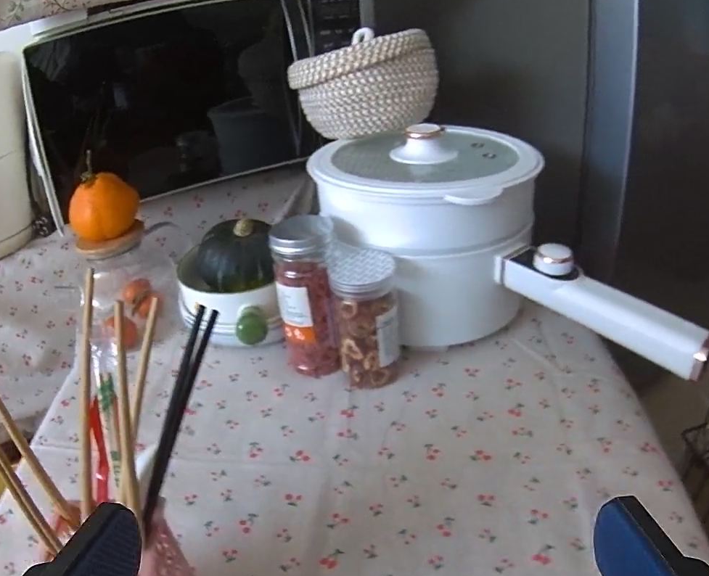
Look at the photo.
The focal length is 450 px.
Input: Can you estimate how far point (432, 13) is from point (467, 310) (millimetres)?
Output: It's about 584mm.
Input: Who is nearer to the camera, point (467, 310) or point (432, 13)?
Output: point (467, 310)
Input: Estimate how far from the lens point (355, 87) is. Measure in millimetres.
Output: Roughly 545mm.
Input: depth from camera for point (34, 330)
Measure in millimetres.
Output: That's 680mm.
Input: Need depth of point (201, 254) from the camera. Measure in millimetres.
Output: 574mm, roughly.
